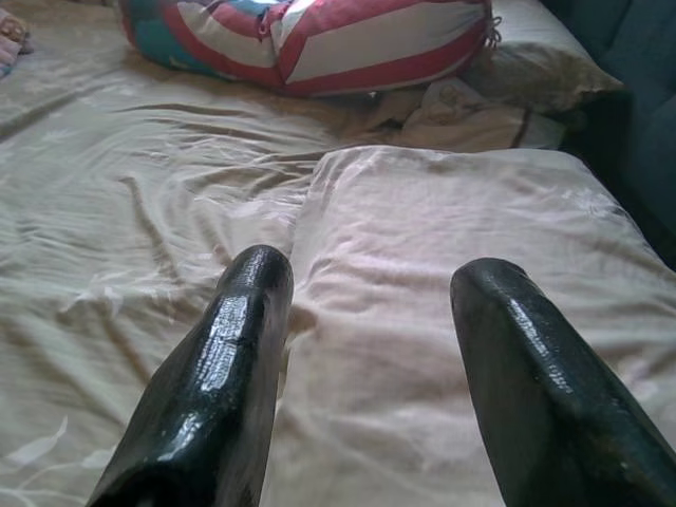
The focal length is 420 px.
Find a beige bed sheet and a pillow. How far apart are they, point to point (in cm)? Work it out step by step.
Beige bed sheet: pixel (144, 171), depth ≈ 67.7 cm
Pillow: pixel (539, 69), depth ≈ 77.5 cm
Gap across the image ≈ 71.5 cm
Depth gap = 77.5 − 67.7 = 9.8 cm
Straight-line distance = √(gap across the image² + depth gap²) = √(71.5² + 9.8²) = 72.2 cm
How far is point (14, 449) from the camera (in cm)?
33.9
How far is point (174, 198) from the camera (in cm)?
63.0
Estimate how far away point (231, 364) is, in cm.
6.1
